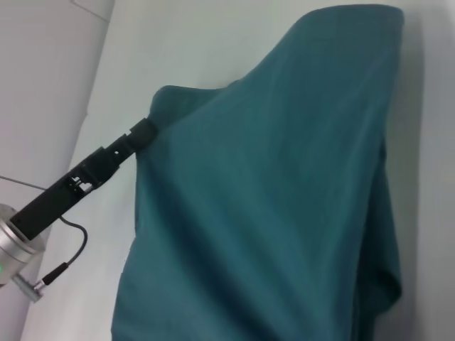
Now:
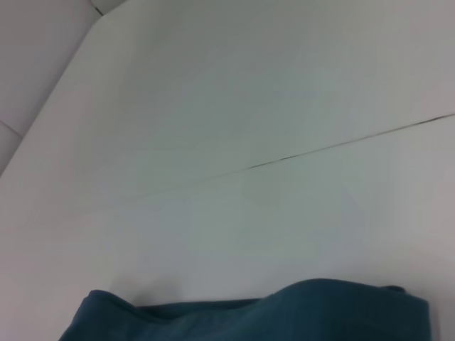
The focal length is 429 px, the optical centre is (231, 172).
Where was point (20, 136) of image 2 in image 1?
[107, 21]
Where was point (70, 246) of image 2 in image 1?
[156, 86]
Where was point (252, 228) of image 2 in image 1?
[279, 16]
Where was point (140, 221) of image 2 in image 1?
[200, 47]
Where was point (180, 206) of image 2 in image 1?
[227, 23]
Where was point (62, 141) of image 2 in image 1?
[136, 12]
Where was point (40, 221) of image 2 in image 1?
[133, 78]
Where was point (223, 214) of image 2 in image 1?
[258, 15]
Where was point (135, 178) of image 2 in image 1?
[192, 16]
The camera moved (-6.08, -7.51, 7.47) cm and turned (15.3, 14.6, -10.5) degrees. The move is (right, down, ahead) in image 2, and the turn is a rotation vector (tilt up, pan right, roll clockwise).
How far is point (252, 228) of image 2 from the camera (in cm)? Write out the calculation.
Match in image 1: (279, 16)
Lens distortion: small
With the camera's turn undone = (279, 16) rotated by (-15.3, -14.6, 10.5) degrees = (185, 138)
Shift in y = 138 − 228 = -90 px
Pixels from centre = 138 − 172 = -34 px
Depth = (focal length × move down − pixels from centre × move ahead) ÷ shift = (429 × (-7.51) − (-34) × 7.47) ÷ (-90) = (-3221.79 − (-253.98)) ÷ (-90) = -2967.81 ÷ (-90) = 33.0 cm
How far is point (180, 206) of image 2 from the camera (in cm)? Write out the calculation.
Match in image 1: (227, 23)
Lens distortion: small
With the camera's turn undone = (227, 23) rotated by (-15.3, -14.6, 10.5) degrees = (135, 132)
Shift in y = 132 − 206 = -74 px
Pixels from centre = 132 − 172 = -40 px
Depth = (focal length × move down − pixels from centre × move ahead) ÷ shift = (429 × (-7.51) − (-40) × 7.47) ÷ (-74) = (-3221.79 − (-298.8)) ÷ (-74) = -2922.99 ÷ (-74) = 39.5 cm
